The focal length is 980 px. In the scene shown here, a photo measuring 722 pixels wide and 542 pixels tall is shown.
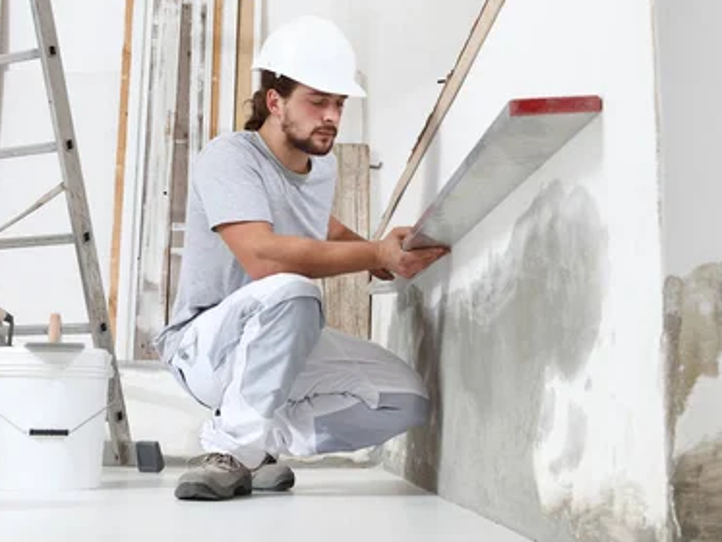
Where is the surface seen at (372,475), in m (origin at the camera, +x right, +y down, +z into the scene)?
(0.04, 0.66, 3.21)

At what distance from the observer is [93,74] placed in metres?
5.22

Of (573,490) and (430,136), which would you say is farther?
(430,136)

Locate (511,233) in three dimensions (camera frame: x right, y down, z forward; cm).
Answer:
(26, -7, 171)

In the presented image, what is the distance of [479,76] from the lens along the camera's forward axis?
1997 mm

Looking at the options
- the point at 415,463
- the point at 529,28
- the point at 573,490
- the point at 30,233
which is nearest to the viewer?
the point at 573,490

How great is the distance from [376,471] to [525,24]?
214 centimetres

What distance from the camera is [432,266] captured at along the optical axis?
8.59 feet

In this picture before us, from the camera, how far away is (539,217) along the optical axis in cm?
154

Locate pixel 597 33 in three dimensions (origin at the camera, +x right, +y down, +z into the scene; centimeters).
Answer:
(30, -30, 126)

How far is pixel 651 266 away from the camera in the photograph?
1.06 m

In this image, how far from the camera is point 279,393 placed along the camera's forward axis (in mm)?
2246

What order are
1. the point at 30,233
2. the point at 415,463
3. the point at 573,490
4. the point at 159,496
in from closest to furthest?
the point at 573,490 < the point at 159,496 < the point at 415,463 < the point at 30,233

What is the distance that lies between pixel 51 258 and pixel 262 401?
3.14 meters

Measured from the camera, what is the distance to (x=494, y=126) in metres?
1.36

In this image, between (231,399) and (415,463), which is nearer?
(231,399)

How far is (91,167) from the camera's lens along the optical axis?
512 cm

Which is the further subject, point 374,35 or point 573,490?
point 374,35

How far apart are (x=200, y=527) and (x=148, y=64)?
393 centimetres

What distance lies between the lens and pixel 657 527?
104 cm

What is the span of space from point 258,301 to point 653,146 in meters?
1.35

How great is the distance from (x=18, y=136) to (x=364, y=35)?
1951mm

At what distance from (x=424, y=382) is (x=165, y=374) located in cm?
133
